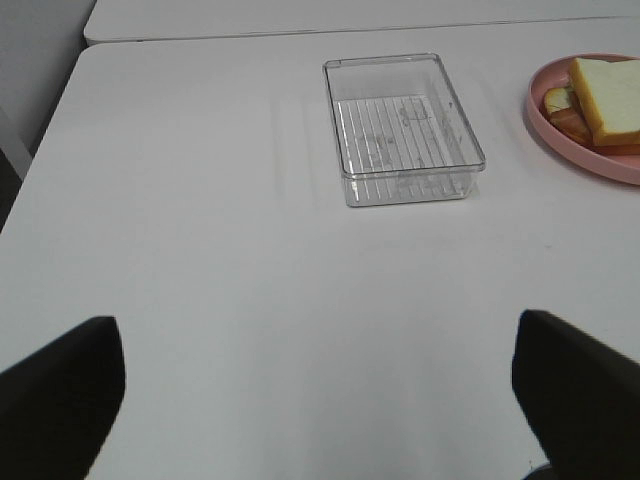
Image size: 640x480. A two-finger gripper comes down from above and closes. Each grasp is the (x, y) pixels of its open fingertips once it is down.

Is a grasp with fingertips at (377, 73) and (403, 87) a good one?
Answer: No

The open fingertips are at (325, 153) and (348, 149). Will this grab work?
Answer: Yes

